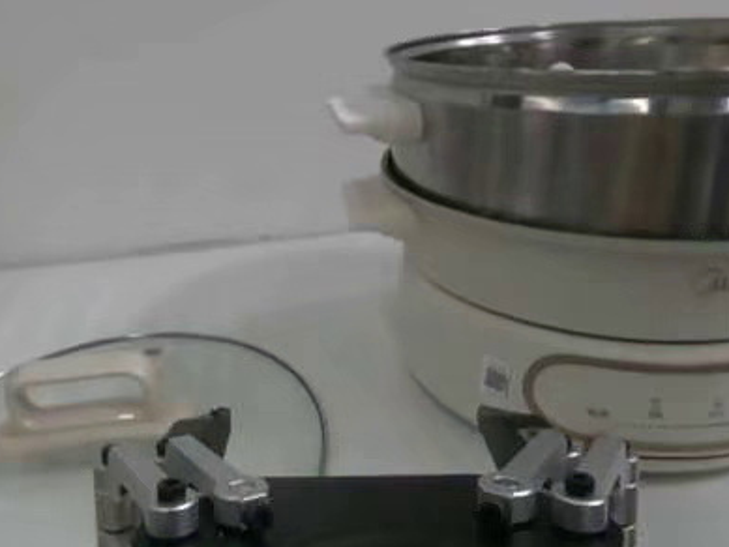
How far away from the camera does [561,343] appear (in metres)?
0.324

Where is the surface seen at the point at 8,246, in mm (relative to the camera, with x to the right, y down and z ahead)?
(-388, -29, 642)

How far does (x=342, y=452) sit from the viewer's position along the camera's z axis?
37.8 centimetres

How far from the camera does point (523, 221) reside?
12.00 inches

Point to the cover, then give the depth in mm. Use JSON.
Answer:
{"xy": [77, 465], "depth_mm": 366}

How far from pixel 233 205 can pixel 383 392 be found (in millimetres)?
328

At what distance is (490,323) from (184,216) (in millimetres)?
427

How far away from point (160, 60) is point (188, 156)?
9.9cm

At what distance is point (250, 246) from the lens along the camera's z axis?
2.220ft

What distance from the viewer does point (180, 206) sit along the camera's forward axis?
0.661 metres

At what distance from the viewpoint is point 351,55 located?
63.2cm

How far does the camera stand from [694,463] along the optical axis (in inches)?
13.18

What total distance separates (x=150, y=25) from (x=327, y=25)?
0.568 ft

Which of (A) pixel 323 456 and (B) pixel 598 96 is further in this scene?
(A) pixel 323 456

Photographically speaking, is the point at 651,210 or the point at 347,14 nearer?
the point at 651,210

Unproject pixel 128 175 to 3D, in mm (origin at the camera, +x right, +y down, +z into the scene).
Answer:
(-251, -104, 637)

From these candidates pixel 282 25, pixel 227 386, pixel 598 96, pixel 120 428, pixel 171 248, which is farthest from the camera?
pixel 171 248

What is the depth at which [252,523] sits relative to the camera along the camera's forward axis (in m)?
0.160
